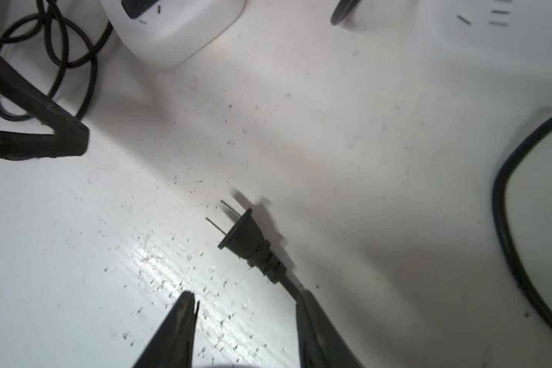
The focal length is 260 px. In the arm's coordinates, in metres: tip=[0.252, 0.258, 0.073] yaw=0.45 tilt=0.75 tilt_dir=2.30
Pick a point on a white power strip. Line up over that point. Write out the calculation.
White power strip: at (200, 4)
Where the gripper would land: (270, 279)
Error right in the image ≈ -0.040 m
Error up in the image ≈ 0.159 m
Image right, in the arm's axes = (cos(yaw), sin(yaw)) = (cos(0.45), sin(0.45)) = (0.900, 0.435)
Image up, in the arm's axes = (-sin(yaw), cos(yaw)) = (-0.435, 0.900)
Move = error right · image right + error up · image up = -0.040 · (0.900, 0.435) + 0.159 · (-0.435, 0.900) = (-0.105, 0.126) m
New position = tip + move = (0.252, 0.258) + (-0.105, 0.126) = (0.147, 0.384) m
Length of the move = √((-0.105)² + 0.126²) = 0.164 m
Lined up before the move (within 0.02 m)? 0.164 ≥ 0.02, so no
